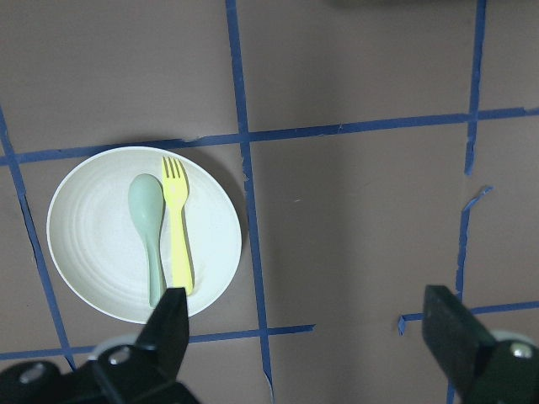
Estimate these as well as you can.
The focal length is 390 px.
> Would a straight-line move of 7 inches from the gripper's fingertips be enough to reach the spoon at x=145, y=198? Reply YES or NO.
NO
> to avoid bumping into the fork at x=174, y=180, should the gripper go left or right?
right
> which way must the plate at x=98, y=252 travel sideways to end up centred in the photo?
right
